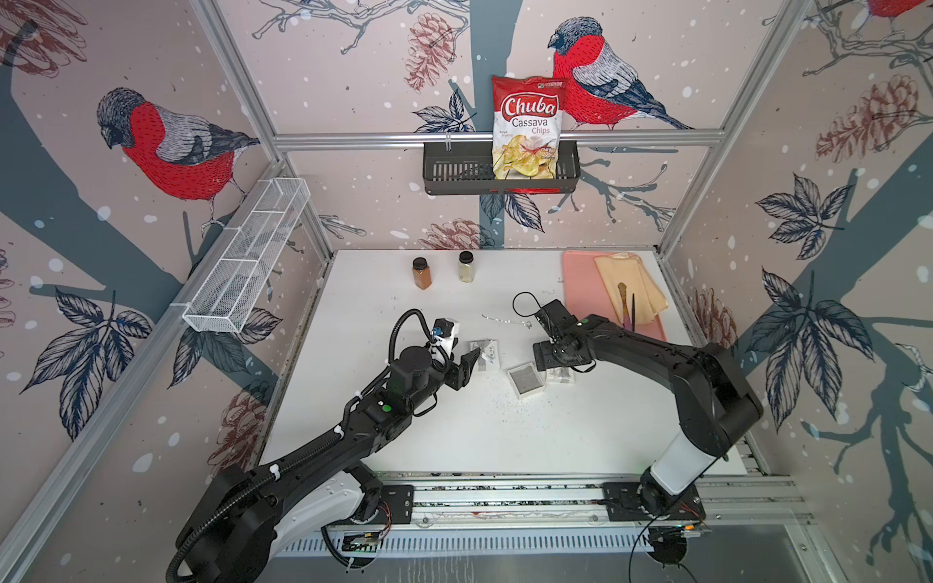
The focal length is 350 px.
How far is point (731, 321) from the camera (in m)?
0.946
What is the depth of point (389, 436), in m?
0.591
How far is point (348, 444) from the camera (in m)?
0.528
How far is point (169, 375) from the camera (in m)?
0.655
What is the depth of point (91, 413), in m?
0.515
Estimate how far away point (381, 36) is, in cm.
79.7
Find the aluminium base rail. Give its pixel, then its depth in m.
(780, 502), 0.759 m
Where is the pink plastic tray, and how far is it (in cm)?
(588, 290), 110.8 cm
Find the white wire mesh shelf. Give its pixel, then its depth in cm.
(228, 296), 71.6 cm
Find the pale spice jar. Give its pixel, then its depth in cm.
(466, 265), 108.5 cm
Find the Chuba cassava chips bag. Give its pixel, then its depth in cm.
(527, 112), 84.5 cm
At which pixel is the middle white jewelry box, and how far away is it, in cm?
(488, 360), 91.7 cm
